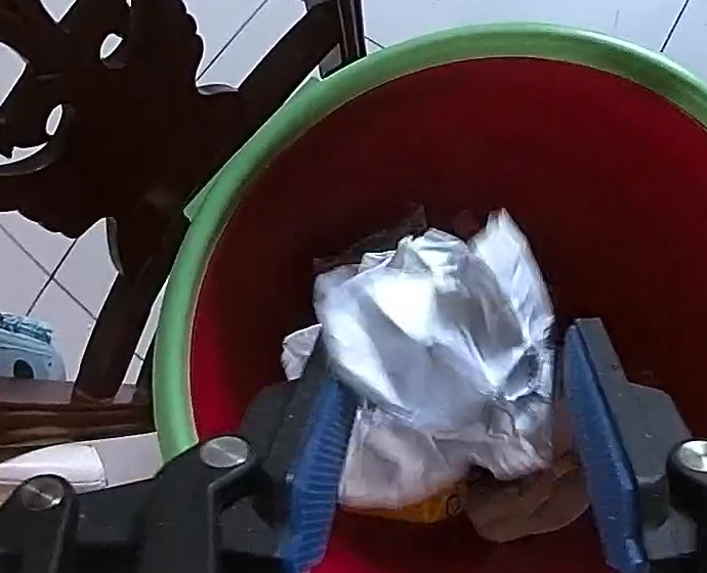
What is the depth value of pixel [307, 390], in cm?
10.4 cm
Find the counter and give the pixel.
I don't see the counter anywhere in the frame.
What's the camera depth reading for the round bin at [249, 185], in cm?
22.3 cm
